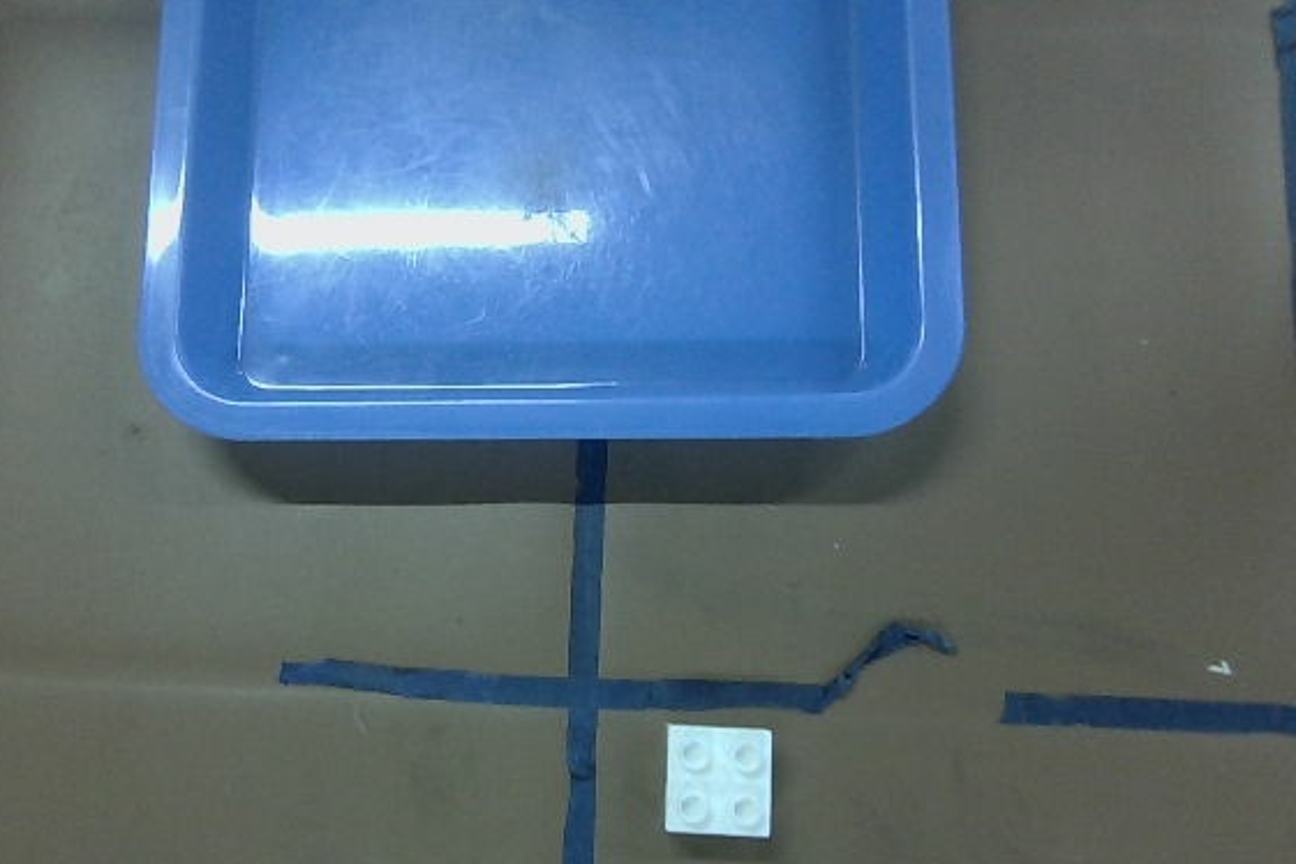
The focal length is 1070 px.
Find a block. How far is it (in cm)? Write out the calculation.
Position in the image: (719, 779)
Edge pixels: (718, 728), (718, 835)
Apparent size = 835 - 728 = 107 px
Physical size ≈ 3.2 cm
Depth = focal length · physical size / apparent size = 1070 · 3.2 / 107 = 32.0 cm
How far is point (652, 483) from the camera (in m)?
0.36
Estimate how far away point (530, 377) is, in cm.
36.9
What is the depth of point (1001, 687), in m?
0.34
